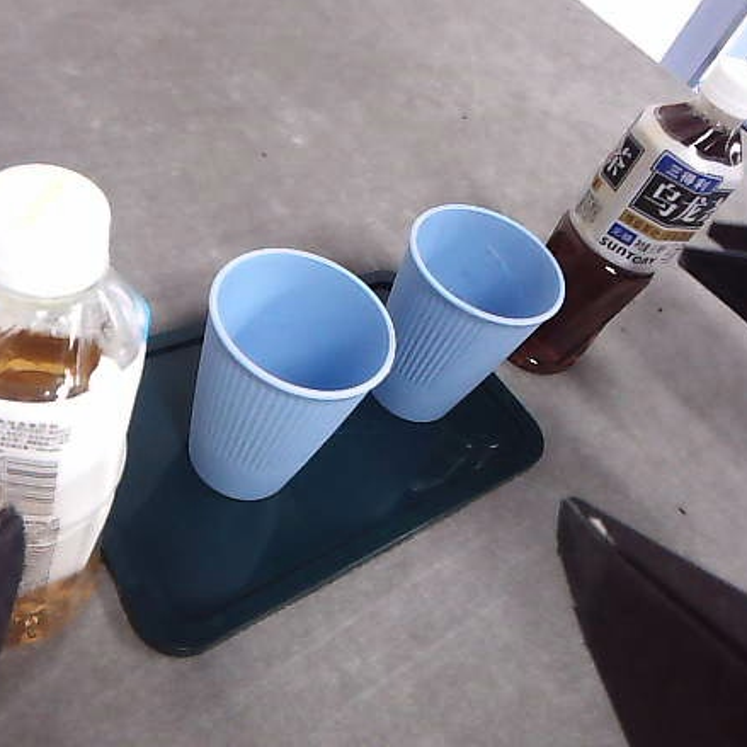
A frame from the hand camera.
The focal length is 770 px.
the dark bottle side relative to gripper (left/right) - Right
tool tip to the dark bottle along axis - 0.295 meters
